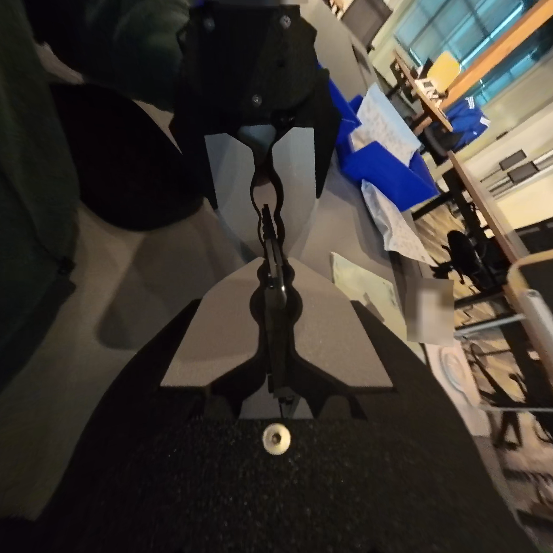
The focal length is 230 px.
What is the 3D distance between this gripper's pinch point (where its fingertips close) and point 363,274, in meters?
0.343

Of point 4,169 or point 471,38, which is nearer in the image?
point 4,169

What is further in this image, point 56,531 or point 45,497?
point 45,497

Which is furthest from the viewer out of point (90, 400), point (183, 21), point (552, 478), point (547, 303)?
point (552, 478)

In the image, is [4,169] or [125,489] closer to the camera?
[125,489]

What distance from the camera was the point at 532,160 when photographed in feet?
12.639

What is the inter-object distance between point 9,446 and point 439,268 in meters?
2.682

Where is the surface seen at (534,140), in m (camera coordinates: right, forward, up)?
(4.184, 3.755, 2.193)

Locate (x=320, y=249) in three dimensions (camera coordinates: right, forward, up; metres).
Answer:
(0.077, 0.404, 0.047)

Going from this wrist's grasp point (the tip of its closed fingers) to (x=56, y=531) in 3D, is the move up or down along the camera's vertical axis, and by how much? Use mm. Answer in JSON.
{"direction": "down", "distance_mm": 54}

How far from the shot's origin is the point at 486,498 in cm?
4.5

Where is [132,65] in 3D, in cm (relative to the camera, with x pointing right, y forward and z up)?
(-13.4, 21.5, 19.6)

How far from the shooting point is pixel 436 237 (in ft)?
10.817

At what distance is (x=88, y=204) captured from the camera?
0.726 ft

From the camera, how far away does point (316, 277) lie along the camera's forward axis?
0.109 m

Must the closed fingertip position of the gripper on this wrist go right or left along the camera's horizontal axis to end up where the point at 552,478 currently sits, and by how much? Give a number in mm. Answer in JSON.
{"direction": "right", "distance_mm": 1236}

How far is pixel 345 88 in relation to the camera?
0.828m

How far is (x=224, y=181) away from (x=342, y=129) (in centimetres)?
46.2

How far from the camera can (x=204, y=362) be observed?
0.229 ft

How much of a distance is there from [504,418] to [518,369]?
1.579 m

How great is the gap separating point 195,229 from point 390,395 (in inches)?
10.55

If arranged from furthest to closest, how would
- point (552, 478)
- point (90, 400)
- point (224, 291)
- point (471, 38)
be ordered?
point (471, 38) → point (552, 478) → point (90, 400) → point (224, 291)

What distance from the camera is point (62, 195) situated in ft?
0.560

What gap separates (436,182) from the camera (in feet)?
15.637

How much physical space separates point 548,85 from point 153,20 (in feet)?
20.494

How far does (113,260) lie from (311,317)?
21.2 centimetres

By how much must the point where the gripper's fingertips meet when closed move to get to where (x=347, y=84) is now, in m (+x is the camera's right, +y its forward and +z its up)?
(0.262, 0.716, 0.702)
